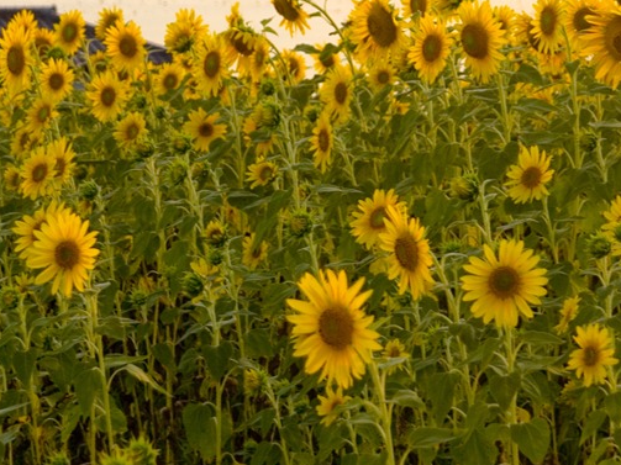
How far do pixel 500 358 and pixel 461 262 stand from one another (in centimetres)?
47

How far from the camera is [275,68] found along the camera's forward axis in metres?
4.60

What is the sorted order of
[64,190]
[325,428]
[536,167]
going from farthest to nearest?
[64,190]
[536,167]
[325,428]

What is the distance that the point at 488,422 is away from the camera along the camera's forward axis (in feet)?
11.2

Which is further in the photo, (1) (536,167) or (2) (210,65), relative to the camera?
(2) (210,65)

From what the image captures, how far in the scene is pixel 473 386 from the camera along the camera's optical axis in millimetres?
3373

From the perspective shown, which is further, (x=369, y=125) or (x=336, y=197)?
(x=369, y=125)

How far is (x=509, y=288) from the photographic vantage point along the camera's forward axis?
122 inches

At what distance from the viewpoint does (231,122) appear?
477 cm

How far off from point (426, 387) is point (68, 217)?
105 cm

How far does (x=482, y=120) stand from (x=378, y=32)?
0.67 meters

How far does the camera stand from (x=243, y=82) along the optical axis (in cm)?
594

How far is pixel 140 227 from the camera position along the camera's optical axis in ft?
14.5

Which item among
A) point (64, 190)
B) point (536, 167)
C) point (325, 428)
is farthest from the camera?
point (64, 190)

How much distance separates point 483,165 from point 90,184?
4.18ft

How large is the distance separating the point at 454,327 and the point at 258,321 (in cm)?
146

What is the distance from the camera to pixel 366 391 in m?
3.15

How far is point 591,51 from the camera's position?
421cm

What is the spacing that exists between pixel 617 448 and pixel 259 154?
7.26 ft

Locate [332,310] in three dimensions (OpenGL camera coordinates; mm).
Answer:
(49, -170, -2814)

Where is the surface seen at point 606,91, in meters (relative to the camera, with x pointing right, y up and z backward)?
(1.12, 0.53, -4.85)

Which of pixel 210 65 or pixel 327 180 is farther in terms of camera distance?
pixel 210 65

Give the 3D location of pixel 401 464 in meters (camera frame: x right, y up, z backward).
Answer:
(0.20, -0.51, -2.78)
